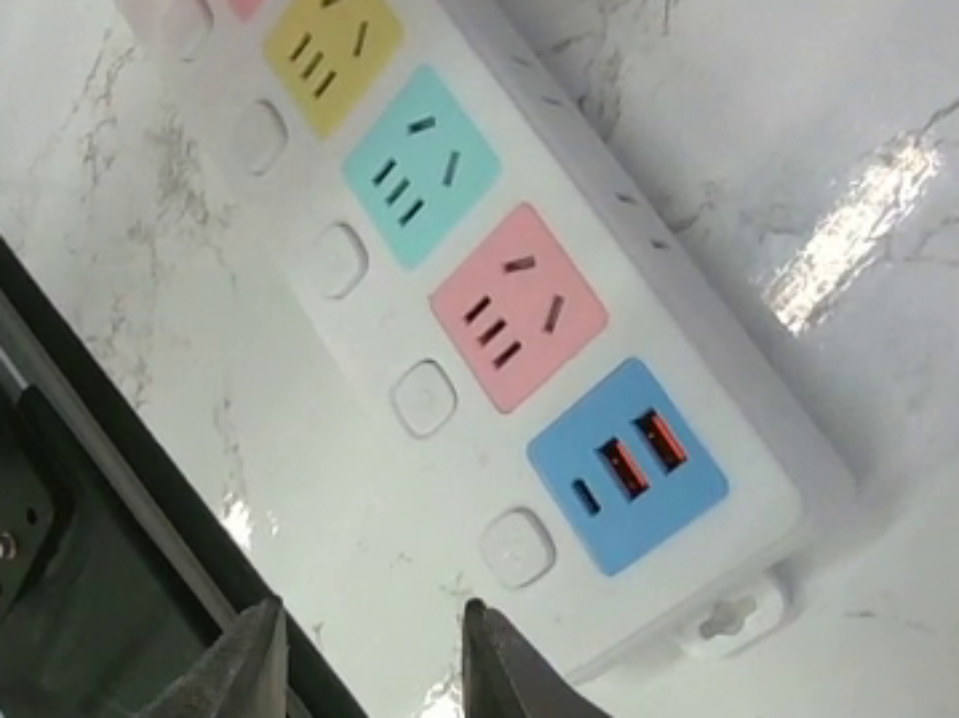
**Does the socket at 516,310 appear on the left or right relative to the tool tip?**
For the socket at 516,310, it's right.

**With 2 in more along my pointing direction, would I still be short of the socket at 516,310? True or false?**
true

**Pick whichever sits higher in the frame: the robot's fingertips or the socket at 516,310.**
The socket at 516,310 is higher in the frame.

